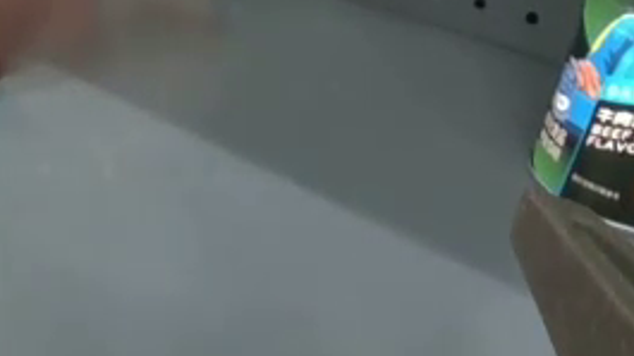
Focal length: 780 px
Can you tell how far the spot at column 27, row 123 is from the camera? Answer: 11.8 inches
Depth estimate for the spot at column 77, row 228, please. Answer: 9.9 inches
Q: distance between the spot at column 27, row 123 and the spot at column 515, row 302? Answer: 7.5 inches
Find the real distance, not the image one, between the spot at column 403, row 309 and the spot at column 51, row 182. Answer: 5.1 inches
depth of the spot at column 403, row 309 Answer: 9.5 inches
What depth does the camera see the spot at column 51, row 182 at? Answer: 10.7 inches
